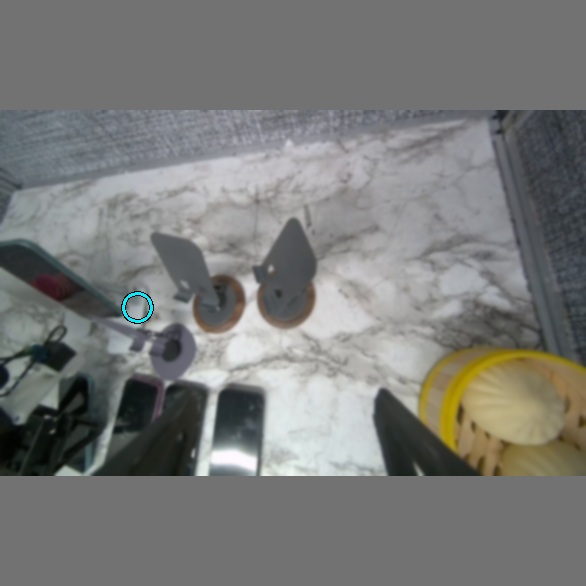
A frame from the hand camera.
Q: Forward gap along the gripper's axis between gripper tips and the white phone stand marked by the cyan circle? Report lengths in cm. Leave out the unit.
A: 26.1
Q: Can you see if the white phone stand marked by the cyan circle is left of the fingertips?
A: yep
